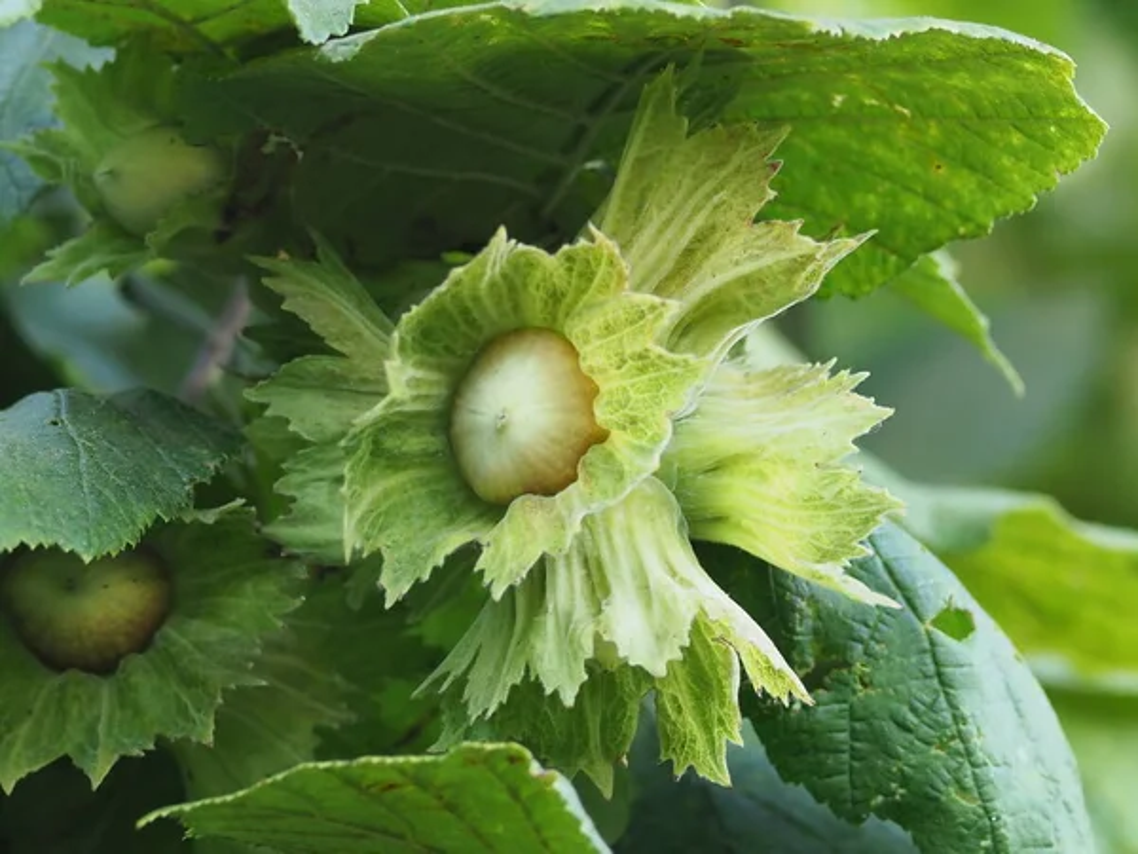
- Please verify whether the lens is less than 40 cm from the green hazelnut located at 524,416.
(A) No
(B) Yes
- (B)
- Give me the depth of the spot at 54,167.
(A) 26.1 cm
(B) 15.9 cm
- (A)
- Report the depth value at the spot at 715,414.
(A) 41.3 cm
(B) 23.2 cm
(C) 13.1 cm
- (B)
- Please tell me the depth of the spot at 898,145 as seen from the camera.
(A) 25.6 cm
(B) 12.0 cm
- (A)
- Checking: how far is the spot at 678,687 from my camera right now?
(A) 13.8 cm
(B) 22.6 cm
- (B)
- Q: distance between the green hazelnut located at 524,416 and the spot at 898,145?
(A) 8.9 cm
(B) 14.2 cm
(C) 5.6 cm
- (C)
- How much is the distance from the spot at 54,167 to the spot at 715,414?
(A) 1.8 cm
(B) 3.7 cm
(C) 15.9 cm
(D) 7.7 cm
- (D)
